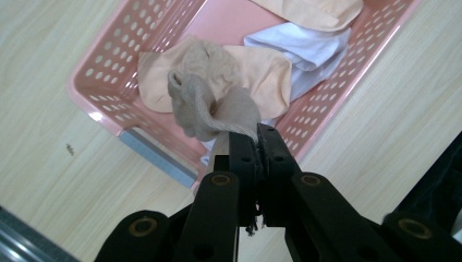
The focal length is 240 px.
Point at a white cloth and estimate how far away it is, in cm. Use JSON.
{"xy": [313, 48], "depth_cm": 25.7}
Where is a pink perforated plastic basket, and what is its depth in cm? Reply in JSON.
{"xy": [148, 24], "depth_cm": 25.3}
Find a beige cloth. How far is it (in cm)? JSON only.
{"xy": [318, 14], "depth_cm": 27.3}
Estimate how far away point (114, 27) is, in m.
0.21
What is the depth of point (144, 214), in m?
0.06
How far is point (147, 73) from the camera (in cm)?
27.6
